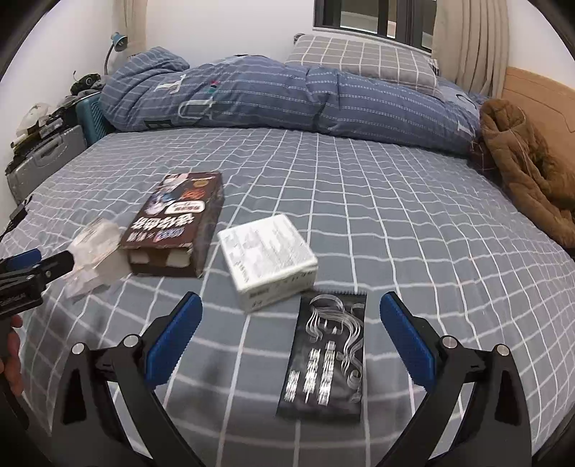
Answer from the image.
**depth from camera for the rolled blue striped duvet @ (287, 97)
I need it in cm. A rough figure will do.**
Roughly 56 cm.

**The checked pillow @ (362, 57) vs the white box @ (267, 258): is the first one nearer the camera?**
No.

**Quick one: depth of the brown carton @ (175, 226)? I need it in cm. A rough figure will do.**
Roughly 19 cm.

